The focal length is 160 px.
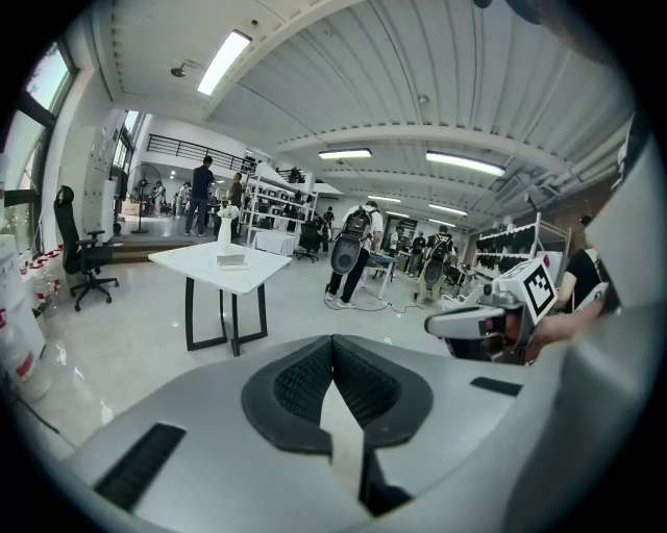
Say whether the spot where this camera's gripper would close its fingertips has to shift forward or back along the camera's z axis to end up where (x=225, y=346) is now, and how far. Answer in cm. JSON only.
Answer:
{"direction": "forward", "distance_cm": 92.6}

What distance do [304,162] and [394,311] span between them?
4.784m

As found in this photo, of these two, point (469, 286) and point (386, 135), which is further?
point (469, 286)

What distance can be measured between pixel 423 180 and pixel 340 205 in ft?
9.962

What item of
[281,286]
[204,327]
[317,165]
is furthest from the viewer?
[317,165]

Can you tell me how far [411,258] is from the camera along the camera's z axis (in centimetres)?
531.3

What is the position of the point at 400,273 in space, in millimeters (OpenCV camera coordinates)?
(2515, 429, 5277)

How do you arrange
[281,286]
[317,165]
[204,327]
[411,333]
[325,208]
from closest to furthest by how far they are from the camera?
1. [204,327]
2. [411,333]
3. [281,286]
4. [317,165]
5. [325,208]

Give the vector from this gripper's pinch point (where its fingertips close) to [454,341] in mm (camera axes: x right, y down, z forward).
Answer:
(176, 66, 70)

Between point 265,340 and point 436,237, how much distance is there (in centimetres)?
309.8

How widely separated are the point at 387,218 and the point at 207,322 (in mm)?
5948

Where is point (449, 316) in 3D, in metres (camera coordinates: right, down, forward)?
(0.154, 0.072, 0.166)

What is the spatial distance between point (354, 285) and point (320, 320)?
2.365ft

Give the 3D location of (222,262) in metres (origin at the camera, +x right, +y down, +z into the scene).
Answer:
(-0.608, 0.009, 0.786)

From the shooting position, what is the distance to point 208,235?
311.4 cm

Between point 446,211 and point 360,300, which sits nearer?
point 360,300

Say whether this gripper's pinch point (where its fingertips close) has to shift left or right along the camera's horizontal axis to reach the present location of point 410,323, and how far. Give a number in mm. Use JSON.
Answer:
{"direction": "right", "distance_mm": 1209}

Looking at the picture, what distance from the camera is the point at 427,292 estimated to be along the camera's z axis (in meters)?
3.050

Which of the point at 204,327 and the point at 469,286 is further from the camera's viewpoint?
the point at 469,286

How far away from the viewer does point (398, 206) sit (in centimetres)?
531.9

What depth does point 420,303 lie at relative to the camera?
9.686 feet

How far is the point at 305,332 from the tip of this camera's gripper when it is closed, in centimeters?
159.7

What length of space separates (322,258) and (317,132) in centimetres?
334.5

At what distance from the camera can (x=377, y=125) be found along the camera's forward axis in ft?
6.750

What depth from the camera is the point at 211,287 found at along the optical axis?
5.827 ft

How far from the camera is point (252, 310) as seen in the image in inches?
63.68

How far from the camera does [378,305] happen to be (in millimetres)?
2531
